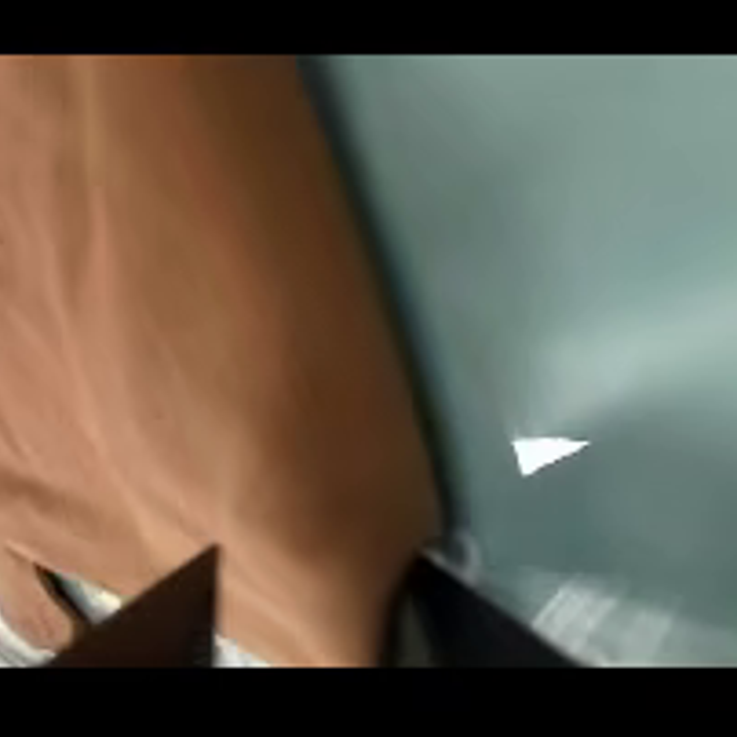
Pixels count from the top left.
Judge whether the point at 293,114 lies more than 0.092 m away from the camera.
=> Yes
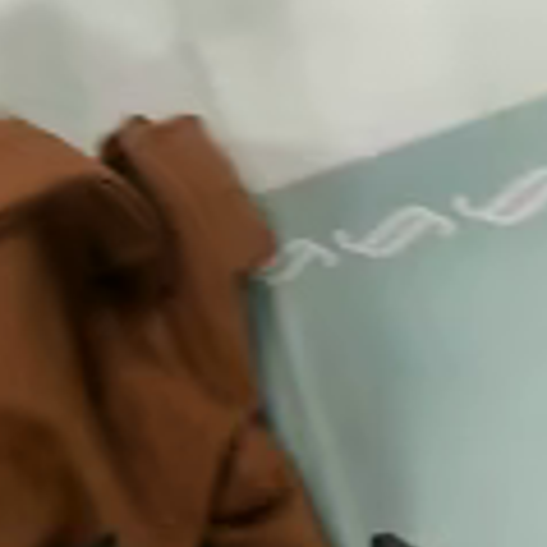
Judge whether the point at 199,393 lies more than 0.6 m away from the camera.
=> No
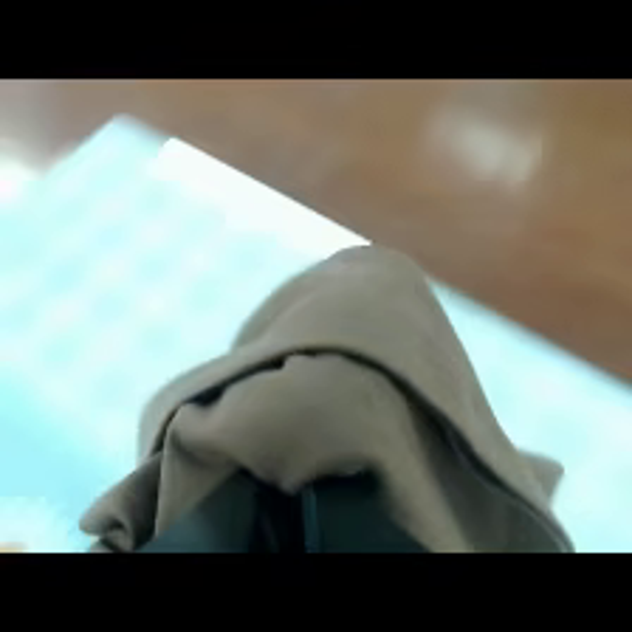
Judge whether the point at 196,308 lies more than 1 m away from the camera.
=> No
